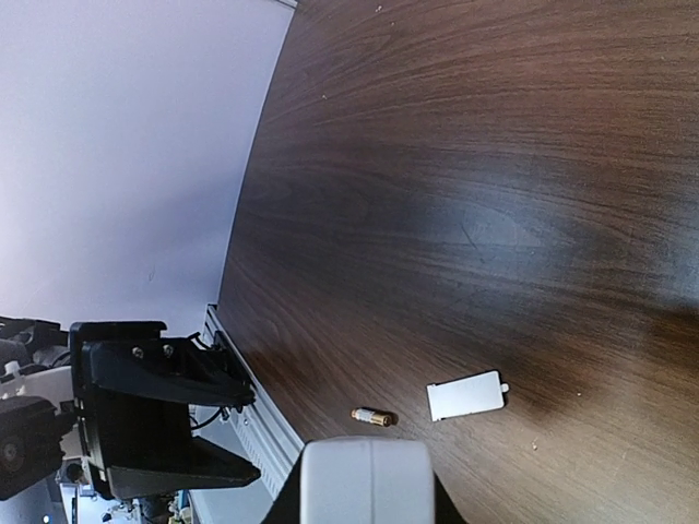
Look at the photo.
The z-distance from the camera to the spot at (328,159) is 16.9 in.
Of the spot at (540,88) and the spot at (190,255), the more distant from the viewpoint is the spot at (190,255).
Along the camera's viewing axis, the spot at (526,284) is 8.2 in out.
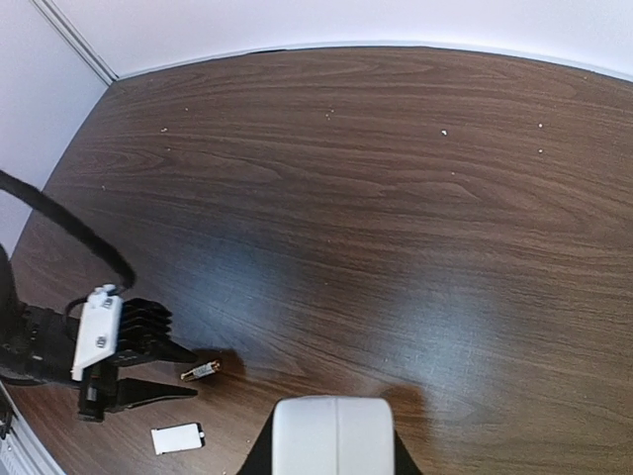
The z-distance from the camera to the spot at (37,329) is 6.8 in.
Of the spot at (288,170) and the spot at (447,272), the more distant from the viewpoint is the spot at (288,170).
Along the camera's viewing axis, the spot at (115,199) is 17.6 in out.
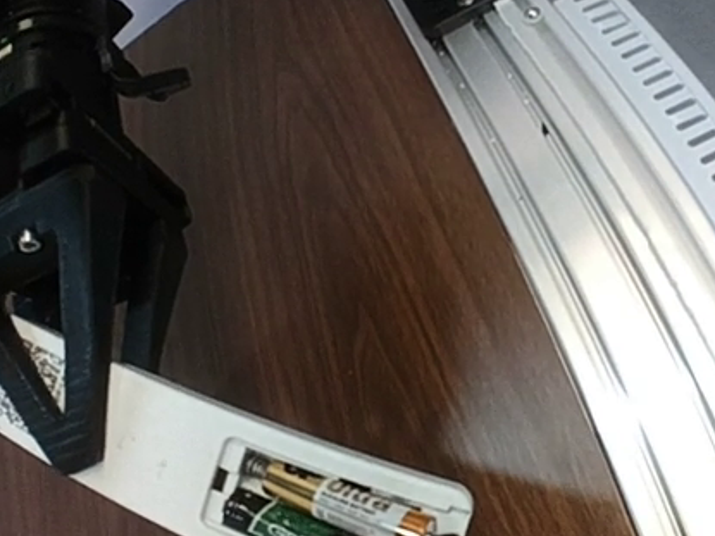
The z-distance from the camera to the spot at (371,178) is 13.0 in.
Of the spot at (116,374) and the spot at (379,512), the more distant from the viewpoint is the spot at (116,374).
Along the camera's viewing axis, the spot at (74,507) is 13.8 in out.
